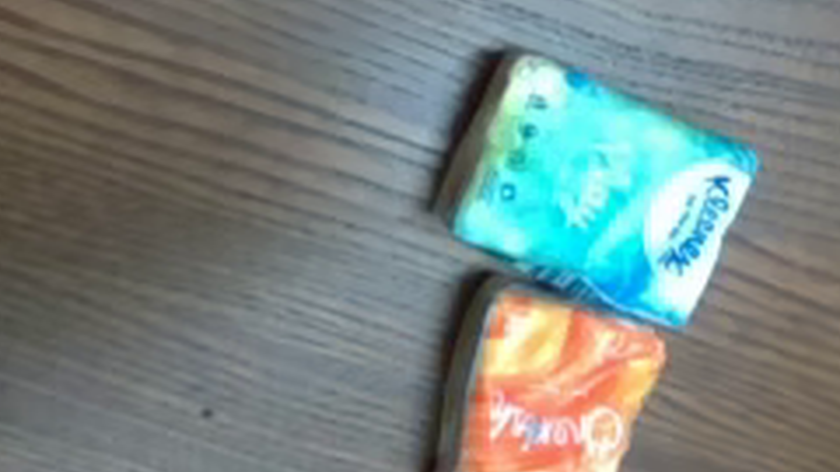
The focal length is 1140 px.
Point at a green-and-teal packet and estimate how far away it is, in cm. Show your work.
Pixel: (593, 190)
Endpoints: (468, 137), (718, 247)
Apparent size = sqrt((718 - 468)^2 + (247 - 137)^2) = 273 px
Real size: about 7.5 cm
Distance = focal length * real size / apparent size = 1140 * 7.5 / 273 = 31.3 cm
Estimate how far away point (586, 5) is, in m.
0.321
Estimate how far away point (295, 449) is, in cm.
33.0
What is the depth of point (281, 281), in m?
0.320
